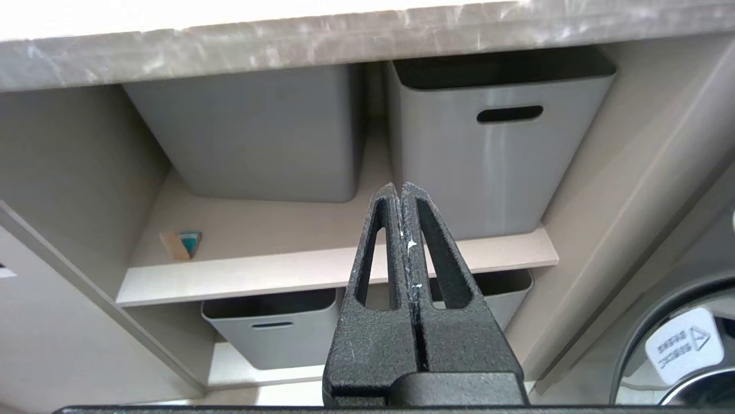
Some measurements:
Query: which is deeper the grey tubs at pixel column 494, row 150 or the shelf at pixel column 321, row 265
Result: The shelf.
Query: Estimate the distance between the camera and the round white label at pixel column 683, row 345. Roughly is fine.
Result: 0.35 metres.
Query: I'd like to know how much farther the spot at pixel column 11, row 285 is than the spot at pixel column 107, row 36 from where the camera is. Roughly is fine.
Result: 0.25 metres.
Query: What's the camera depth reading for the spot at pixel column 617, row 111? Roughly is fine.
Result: 0.42 metres.
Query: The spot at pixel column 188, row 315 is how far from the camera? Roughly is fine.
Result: 0.78 metres.
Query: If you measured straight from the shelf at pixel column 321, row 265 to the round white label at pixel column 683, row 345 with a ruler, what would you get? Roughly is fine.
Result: 0.46 metres.
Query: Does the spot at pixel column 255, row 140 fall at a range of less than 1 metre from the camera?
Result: Yes.
